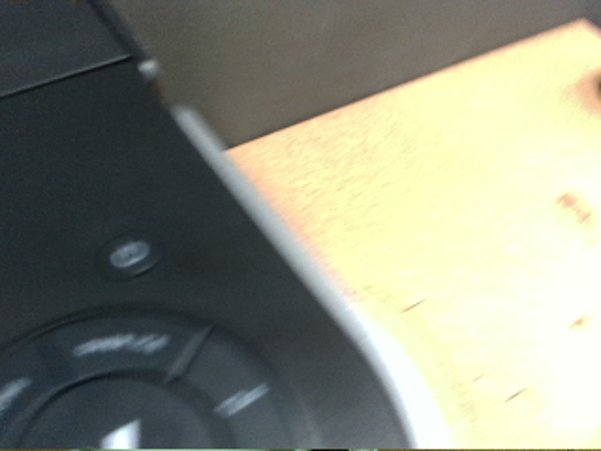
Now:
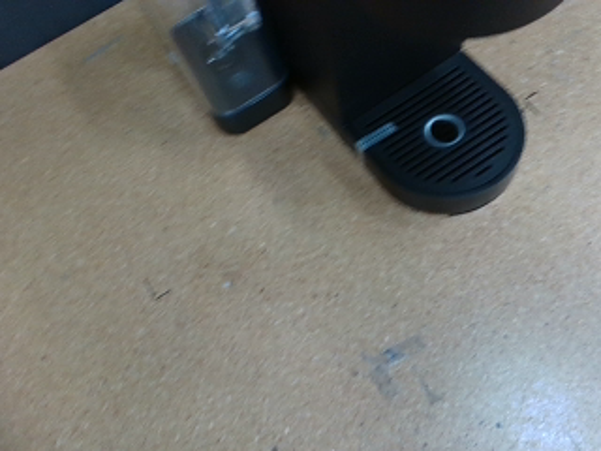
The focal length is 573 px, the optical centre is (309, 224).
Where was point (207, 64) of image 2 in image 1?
out of view
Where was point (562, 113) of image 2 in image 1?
out of view
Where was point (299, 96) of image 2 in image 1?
out of view
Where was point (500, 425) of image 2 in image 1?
out of view
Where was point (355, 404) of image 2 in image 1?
out of view
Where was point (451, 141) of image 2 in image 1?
out of view
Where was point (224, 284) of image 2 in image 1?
out of view
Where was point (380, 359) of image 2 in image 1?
out of view
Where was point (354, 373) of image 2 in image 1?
out of view
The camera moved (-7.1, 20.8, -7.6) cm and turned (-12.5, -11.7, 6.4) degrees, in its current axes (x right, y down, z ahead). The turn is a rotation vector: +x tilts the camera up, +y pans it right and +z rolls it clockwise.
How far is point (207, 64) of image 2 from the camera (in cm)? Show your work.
Same point in image 1: out of view, so can't triangulate
Estimated depth ≈ 43.3 cm
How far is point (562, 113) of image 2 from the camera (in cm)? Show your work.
Same point in image 1: out of view, so can't triangulate
Estimated depth ≈ 45.8 cm
